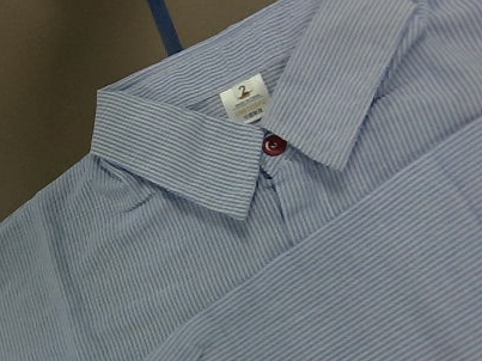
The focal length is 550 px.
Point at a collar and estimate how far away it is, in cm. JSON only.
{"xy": [339, 28], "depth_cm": 29.6}
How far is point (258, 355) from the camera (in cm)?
28.8
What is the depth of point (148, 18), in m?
0.353
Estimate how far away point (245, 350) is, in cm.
29.1
